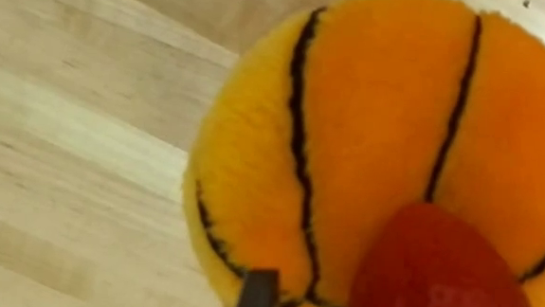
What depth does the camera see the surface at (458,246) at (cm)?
Roughly 15.5 cm
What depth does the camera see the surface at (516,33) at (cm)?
Roughly 20.3 cm
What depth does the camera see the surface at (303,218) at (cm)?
Roughly 17.8 cm
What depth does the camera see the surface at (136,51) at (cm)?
Roughly 30.7 cm
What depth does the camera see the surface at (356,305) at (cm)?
Roughly 15.7 cm
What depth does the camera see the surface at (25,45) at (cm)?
Roughly 31.2 cm
